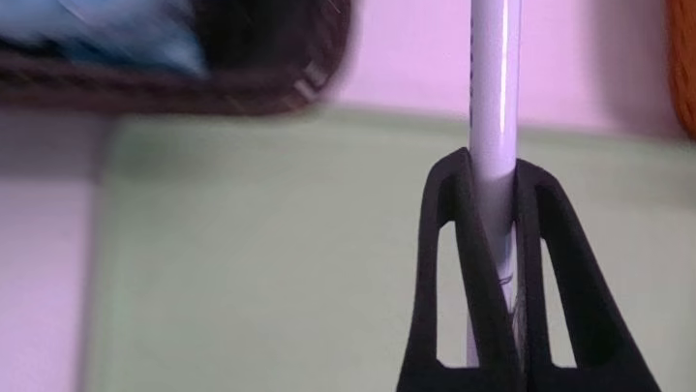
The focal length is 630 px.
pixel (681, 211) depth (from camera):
38.6 centimetres
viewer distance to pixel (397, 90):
36.3 centimetres
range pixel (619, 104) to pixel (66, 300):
33.7 centimetres
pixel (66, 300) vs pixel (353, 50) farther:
pixel (353, 50)
